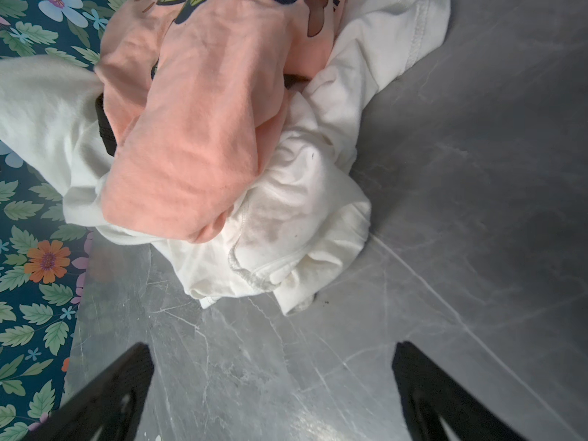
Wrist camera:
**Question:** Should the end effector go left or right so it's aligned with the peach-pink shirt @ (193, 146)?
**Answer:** Left

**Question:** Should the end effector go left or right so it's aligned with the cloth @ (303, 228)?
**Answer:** Right

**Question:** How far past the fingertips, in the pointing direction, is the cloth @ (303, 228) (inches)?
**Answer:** About 2.1in

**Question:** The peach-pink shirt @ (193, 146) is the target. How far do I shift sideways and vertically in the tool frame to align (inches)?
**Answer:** 1.7in left / 2.2in up

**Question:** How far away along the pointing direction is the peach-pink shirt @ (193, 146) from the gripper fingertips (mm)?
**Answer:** About 82mm

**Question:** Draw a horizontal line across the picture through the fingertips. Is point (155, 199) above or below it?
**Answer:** Above

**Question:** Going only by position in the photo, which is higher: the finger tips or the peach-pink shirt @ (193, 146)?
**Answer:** The peach-pink shirt @ (193, 146)

